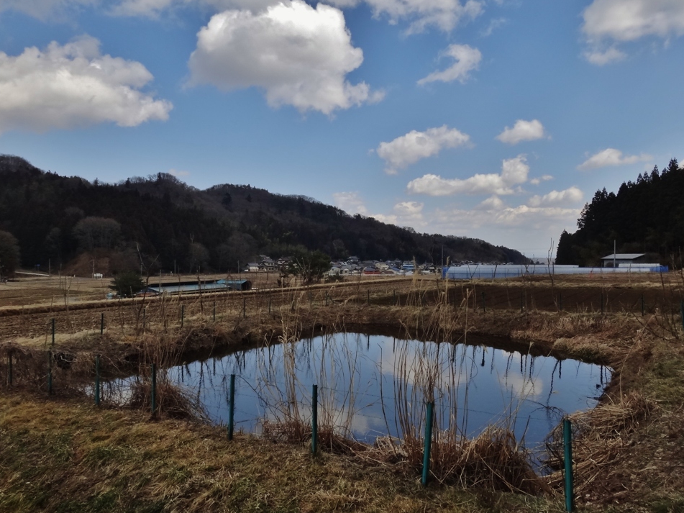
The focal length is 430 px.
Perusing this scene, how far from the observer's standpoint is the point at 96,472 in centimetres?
362

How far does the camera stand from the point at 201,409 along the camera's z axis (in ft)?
18.0

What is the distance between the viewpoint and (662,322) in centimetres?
906

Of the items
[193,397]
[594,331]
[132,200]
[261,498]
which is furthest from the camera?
[132,200]

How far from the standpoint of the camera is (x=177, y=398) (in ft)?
17.8

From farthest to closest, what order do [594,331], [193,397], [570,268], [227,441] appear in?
[570,268] → [594,331] → [193,397] → [227,441]

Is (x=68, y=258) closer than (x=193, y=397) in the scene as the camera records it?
No

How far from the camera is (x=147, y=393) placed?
539 centimetres

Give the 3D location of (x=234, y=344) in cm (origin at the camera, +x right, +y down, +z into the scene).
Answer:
(-310, 253, 1242)

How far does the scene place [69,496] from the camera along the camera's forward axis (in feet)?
10.9

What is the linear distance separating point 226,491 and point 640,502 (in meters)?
2.95

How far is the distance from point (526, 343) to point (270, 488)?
11.0 meters

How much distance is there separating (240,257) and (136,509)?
56077mm

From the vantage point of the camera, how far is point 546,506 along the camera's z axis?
299 centimetres

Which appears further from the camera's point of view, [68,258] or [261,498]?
[68,258]

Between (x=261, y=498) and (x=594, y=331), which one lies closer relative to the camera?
(x=261, y=498)

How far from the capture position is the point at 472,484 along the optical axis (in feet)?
11.4

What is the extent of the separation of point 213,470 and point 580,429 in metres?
4.29

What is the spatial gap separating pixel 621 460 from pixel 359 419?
124 inches

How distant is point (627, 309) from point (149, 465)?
14764 millimetres

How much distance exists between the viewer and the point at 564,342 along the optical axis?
11.4m

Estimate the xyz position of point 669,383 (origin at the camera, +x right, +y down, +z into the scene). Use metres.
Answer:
(4.57, 1.77, 5.97)

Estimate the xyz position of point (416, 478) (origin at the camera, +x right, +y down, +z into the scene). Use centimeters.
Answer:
(62, 183, 354)
